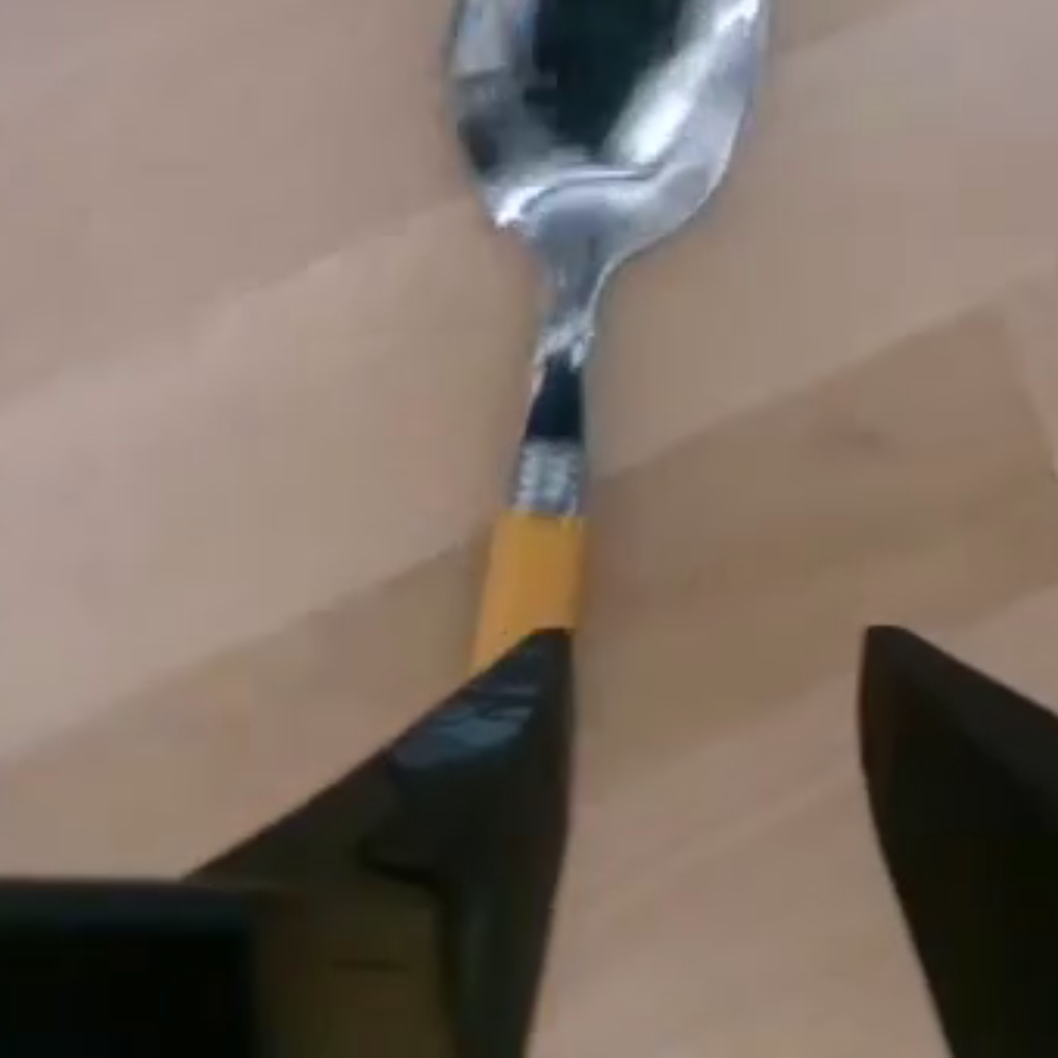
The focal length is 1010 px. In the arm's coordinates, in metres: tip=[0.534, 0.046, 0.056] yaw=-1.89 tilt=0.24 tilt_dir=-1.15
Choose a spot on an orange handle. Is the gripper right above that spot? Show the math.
Orange handle: at (533, 543)
Spot straight below the gripper: (625, 570)
Error right in the picture ≈ -0.015 m
Error up in the picture ≈ 0.007 m
Picture right, in the arm's axes = (cos(yaw), sin(yaw)) = (cos(-1.89), sin(-1.89)) = (-0.314, -0.949)
Picture up, in the arm's axes = (-sin(yaw), cos(yaw)) = (0.949, -0.314)
Move = error right × picture right + error up × picture up = -0.015 × (-0.314, -0.949) + 0.007 × (0.949, -0.314) = (0.011, 0.012) m
New position = tip + move = (0.534, 0.046) + (0.011, 0.012) = (0.545, 0.058) m
Length of the move = √(0.011² + 0.012²) = 0.016 m
Lined up (within 0.02 m)? 0.016 < 0.02, so yes
